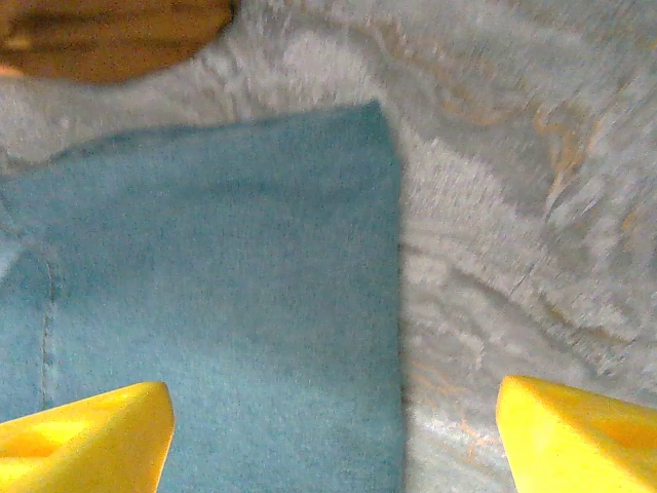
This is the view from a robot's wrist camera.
Query: Give the horizontal offset in the image from the fingertips to the orange-brown garment @ (x=113, y=36). Report lengths in centimeters. Tell me briefly.
Result: Just about 14 cm to the left.
Query: How far do the arm's fingertips sit from the trousers @ (x=205, y=277) (centimeters)? Tell me briefly.
Result: 15 cm, roughly.
Query: Suppose you drive the end effector forward by 40 cm. Would you still come up short of the orange-brown garment @ (x=113, y=36)?
Result: No.
